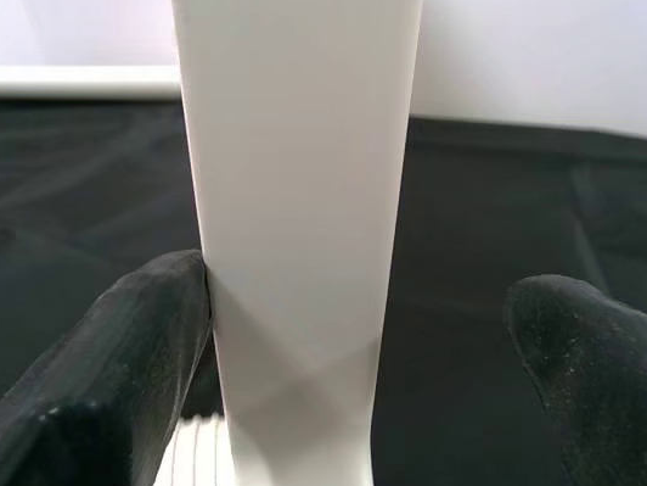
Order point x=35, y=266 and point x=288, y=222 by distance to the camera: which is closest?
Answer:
Point x=288, y=222.
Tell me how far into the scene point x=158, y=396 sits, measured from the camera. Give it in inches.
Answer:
Roughly 2.7 in.
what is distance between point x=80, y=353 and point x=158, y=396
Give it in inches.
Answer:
Roughly 0.5 in.
